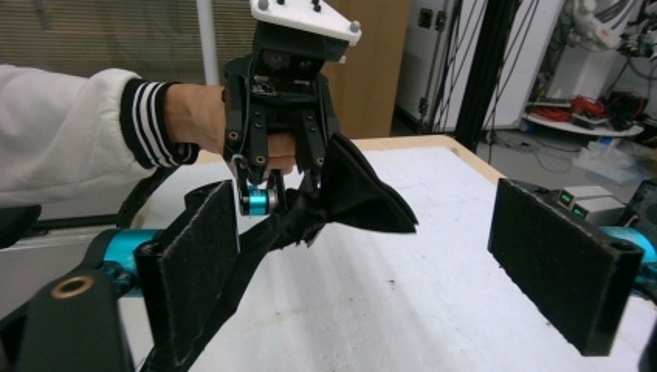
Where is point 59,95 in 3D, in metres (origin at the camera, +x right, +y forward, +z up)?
(-0.232, 0.287, 0.077)

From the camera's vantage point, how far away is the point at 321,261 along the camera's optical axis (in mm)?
365

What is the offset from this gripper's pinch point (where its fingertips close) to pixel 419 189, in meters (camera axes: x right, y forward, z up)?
(0.127, 0.395, 0.000)

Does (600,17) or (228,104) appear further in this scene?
(600,17)

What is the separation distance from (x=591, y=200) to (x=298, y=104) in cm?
171.4

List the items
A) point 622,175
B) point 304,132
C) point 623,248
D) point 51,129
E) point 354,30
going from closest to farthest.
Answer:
point 623,248
point 354,30
point 304,132
point 51,129
point 622,175

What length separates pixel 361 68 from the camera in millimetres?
1873

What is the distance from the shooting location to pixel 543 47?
2.106m

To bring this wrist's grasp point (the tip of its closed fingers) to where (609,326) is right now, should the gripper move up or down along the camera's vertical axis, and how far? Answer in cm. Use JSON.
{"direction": "down", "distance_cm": 2.1}

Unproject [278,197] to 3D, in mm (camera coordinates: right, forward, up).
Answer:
(-27, 180, -7)

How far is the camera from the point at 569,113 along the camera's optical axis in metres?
2.432

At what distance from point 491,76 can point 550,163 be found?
3.988 feet

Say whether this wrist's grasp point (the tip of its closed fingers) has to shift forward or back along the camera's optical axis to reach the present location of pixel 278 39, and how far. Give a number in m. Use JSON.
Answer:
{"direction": "forward", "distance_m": 0.079}

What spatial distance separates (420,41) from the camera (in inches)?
84.01

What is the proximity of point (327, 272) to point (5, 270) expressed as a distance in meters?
1.351

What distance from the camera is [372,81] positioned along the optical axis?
192.0cm

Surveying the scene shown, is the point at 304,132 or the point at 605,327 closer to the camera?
the point at 605,327

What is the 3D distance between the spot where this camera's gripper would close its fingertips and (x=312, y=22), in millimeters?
120

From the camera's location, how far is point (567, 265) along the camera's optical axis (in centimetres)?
7.2

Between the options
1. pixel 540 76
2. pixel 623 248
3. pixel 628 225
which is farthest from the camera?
pixel 540 76

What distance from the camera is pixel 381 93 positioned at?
77.58 inches

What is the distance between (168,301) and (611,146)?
2.961 metres

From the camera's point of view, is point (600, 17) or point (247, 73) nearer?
point (247, 73)

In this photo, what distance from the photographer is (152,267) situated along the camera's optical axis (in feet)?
0.197

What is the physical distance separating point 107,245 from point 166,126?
0.247 meters

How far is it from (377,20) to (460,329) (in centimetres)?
177.9

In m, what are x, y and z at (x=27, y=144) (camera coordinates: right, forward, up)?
(-0.268, 0.296, 0.036)
